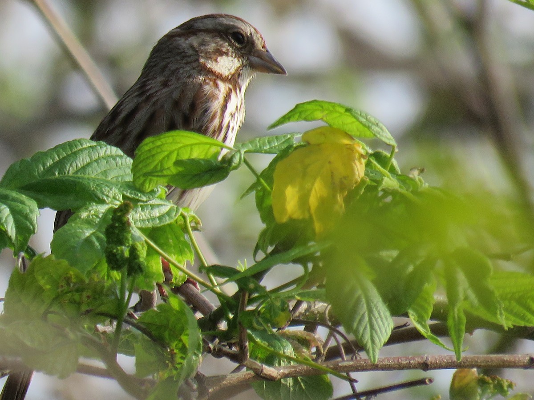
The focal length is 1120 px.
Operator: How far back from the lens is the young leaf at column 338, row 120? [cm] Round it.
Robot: 35 centimetres.
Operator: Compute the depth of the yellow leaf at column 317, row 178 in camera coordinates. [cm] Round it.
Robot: 33 centimetres.
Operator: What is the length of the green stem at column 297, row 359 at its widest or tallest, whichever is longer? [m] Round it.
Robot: 0.03 metres.
